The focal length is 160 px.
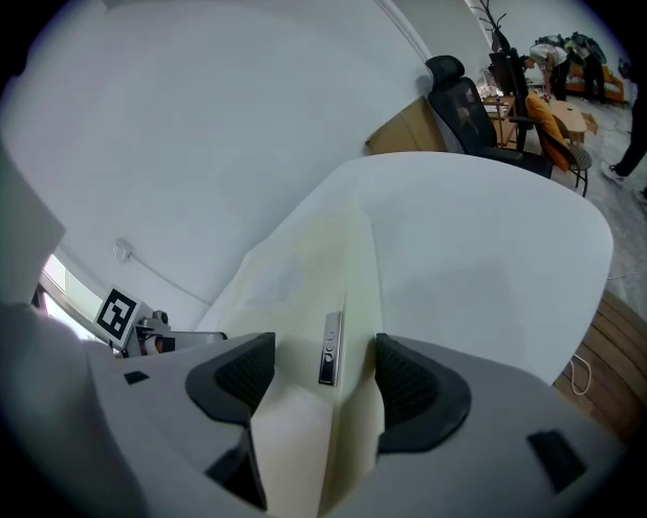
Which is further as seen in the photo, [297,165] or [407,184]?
[297,165]

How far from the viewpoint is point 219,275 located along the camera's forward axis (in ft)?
2.036

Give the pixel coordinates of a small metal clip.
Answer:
[330, 347]

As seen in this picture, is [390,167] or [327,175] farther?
[327,175]

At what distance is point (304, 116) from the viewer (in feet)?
1.585

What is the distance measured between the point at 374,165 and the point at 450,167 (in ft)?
0.570

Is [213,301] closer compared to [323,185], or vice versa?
[323,185]

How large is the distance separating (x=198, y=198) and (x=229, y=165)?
0.167m

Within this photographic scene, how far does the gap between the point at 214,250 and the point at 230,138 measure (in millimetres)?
428

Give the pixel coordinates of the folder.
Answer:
[315,260]

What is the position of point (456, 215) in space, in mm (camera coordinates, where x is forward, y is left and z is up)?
(125, -131, 42)

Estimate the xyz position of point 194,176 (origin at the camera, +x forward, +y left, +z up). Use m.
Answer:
(0.437, 0.464, 0.293)

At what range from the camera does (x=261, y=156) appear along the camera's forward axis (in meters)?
0.499

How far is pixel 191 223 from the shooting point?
49.8 cm

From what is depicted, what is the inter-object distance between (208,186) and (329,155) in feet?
1.601

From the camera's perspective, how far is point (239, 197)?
532 millimetres

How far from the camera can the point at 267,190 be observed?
55.9 centimetres

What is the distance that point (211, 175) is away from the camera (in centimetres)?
46.0

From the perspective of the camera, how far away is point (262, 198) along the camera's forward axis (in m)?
0.565
